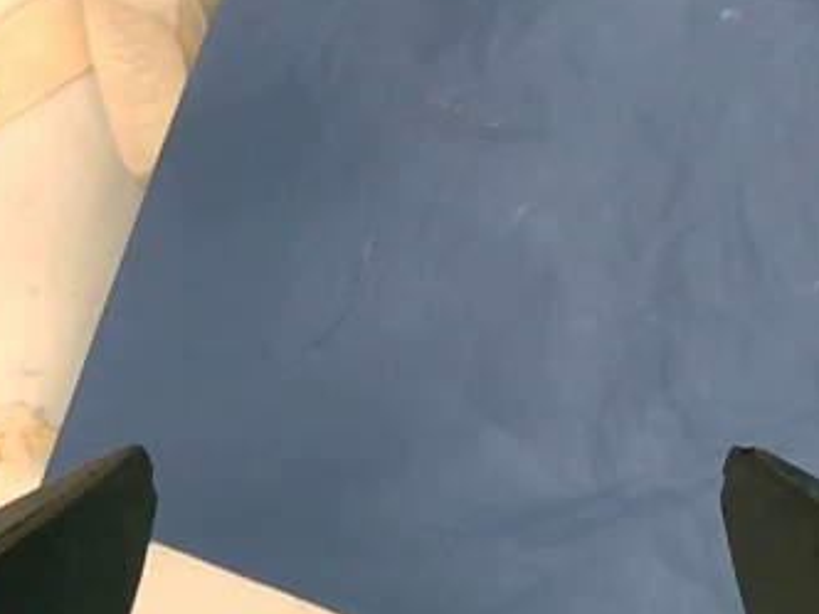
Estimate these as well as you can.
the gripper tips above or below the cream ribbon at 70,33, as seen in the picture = below
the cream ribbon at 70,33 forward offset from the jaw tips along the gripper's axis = 17.7 cm
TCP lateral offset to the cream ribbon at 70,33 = 10.7 cm left
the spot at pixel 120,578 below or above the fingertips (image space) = below
